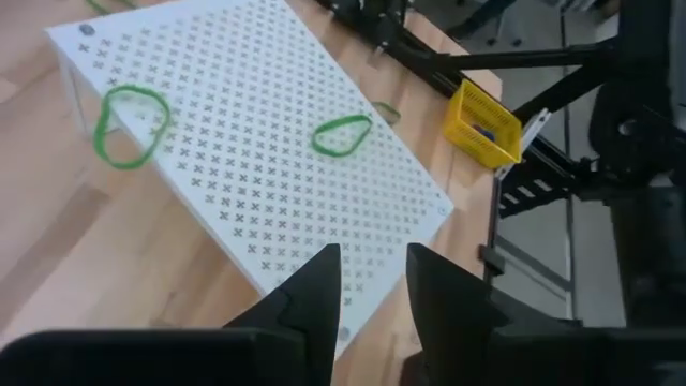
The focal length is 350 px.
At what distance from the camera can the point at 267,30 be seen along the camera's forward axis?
1.144ft

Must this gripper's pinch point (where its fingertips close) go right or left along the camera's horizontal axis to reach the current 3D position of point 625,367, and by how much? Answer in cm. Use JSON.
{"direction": "right", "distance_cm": 1.9}

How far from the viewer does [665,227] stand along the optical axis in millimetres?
248

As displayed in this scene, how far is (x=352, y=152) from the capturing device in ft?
1.105

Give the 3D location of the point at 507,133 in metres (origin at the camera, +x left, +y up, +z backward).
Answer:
(-0.316, 0.122, -0.673)

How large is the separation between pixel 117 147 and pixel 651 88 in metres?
0.484

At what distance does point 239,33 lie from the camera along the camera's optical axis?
13.05 inches

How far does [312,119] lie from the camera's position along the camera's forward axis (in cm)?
33.0

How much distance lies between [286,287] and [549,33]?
3640mm

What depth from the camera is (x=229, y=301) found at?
367 millimetres

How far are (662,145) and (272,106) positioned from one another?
30.4 cm

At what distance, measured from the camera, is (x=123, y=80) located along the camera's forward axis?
26.3 cm

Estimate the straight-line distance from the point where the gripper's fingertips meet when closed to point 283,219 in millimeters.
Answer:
178

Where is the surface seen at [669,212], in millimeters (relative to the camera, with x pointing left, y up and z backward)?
(-234, -12, -248)

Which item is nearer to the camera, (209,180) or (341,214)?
(209,180)

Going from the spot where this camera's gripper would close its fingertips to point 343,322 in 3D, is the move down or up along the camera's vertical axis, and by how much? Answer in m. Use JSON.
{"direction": "down", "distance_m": 0.077}

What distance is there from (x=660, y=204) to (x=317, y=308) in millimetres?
300

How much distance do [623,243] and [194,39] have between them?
395 mm

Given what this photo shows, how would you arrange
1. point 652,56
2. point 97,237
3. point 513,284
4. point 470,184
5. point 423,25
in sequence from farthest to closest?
1. point 513,284
2. point 423,25
3. point 470,184
4. point 97,237
5. point 652,56

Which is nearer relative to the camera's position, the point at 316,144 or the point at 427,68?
the point at 316,144

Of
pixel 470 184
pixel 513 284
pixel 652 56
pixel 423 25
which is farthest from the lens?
pixel 513 284

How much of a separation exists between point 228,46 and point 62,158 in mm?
202

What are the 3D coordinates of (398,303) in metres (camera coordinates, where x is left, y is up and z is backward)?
(-0.070, -0.144, -0.463)

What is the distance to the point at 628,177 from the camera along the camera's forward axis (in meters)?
0.268

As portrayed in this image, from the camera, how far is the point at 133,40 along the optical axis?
279 mm

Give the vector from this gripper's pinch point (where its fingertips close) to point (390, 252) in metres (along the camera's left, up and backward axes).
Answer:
(-0.030, -0.031, -0.202)

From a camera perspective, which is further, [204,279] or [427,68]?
[427,68]
